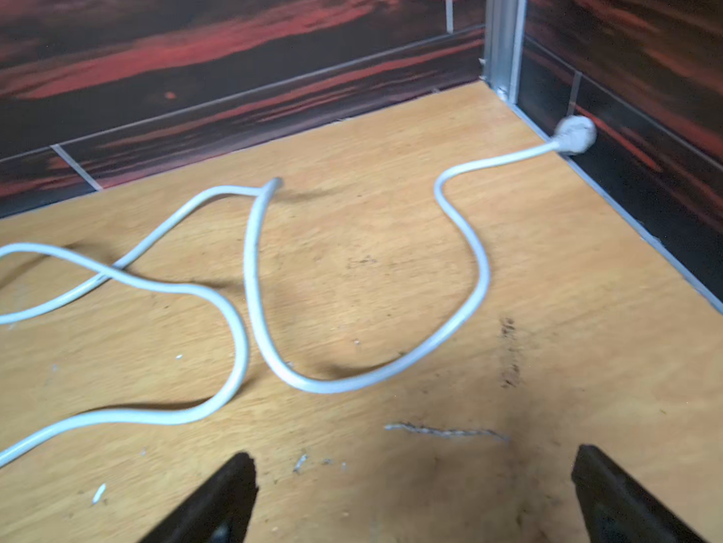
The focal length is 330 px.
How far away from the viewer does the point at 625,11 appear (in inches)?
8.76

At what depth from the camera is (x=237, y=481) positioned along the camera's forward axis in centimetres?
9.0

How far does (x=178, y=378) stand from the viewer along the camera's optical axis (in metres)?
0.228

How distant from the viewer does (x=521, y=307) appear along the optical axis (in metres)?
0.194

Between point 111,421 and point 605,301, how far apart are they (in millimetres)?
304

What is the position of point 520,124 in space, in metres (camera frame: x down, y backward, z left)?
(-0.136, -0.313, -0.159)

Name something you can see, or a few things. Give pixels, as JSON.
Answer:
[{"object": "long white cord", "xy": [485, 276]}]

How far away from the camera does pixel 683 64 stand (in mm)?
190

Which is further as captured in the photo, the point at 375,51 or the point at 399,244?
the point at 375,51

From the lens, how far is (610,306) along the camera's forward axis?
0.589 ft

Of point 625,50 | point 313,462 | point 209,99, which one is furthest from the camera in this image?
point 209,99

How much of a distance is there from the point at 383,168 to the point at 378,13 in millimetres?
160

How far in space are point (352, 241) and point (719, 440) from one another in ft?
0.775

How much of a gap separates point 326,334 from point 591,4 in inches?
12.71

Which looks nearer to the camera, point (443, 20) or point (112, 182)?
point (443, 20)

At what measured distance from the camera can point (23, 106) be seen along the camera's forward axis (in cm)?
37.2

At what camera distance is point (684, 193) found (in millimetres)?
208

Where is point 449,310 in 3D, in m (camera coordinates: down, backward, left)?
(0.023, -0.205, -0.057)
